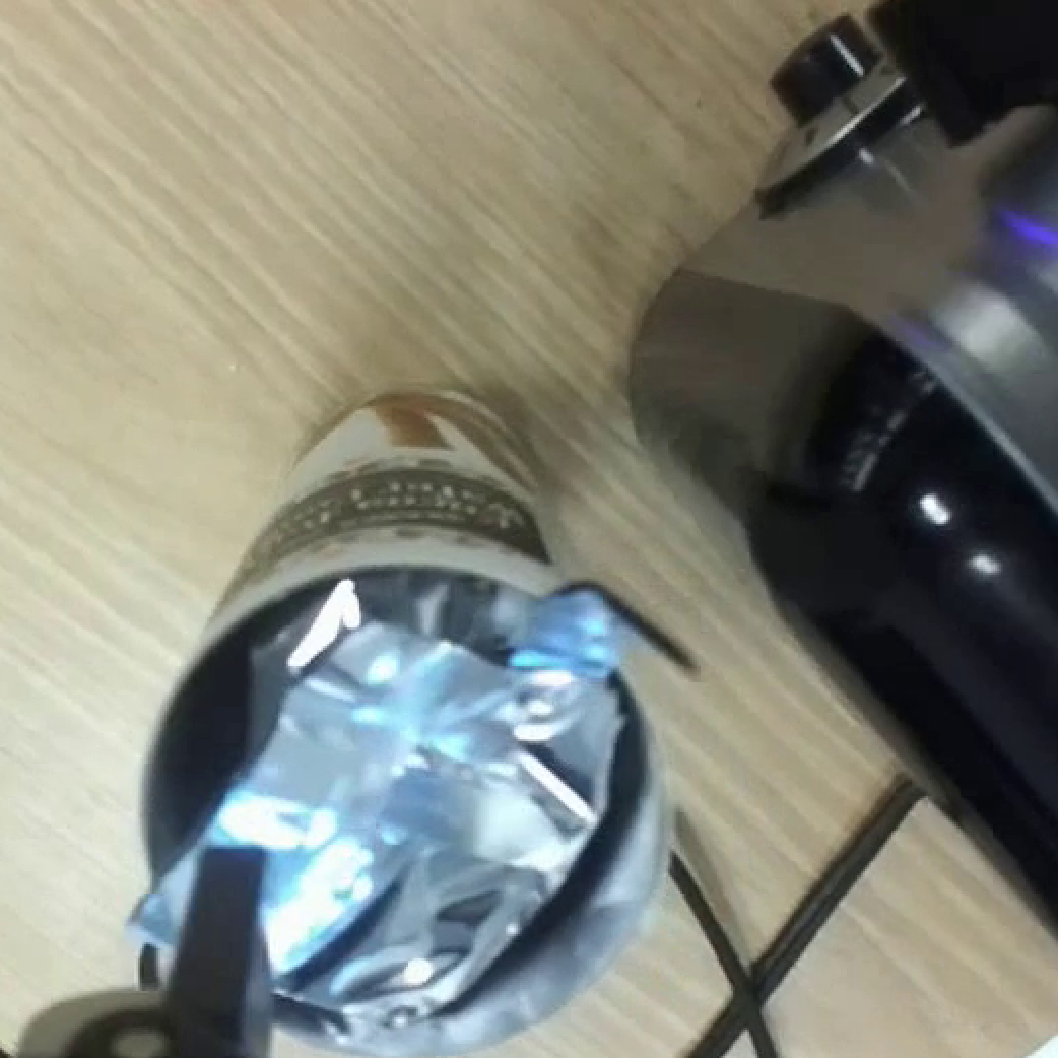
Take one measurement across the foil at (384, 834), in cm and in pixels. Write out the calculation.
True size ≈ 6.2 cm
Edges: (307, 1006), (498, 585)
Size in pixels = sqrt((498 - 307)^2 + (1006 - 585)^2) = 462 px
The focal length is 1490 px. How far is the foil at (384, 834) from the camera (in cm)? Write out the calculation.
Distance = focal length * true size / size in pixels = 1490 * 6.2 / 462 = 20.0 cm
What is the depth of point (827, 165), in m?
0.281
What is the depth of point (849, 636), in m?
0.213
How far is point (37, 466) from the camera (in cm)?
37.4
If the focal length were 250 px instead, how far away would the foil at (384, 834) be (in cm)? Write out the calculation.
Distance = focal length * true size / size in pixels = 250 * 6.2 / 462 = 3.4 cm
